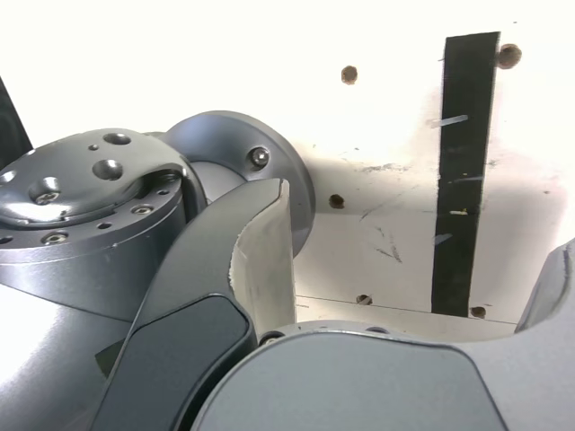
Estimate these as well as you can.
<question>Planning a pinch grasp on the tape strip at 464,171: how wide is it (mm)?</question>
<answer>About 20 millimeters</answer>
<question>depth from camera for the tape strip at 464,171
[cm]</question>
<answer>About 16.9 centimeters</answer>
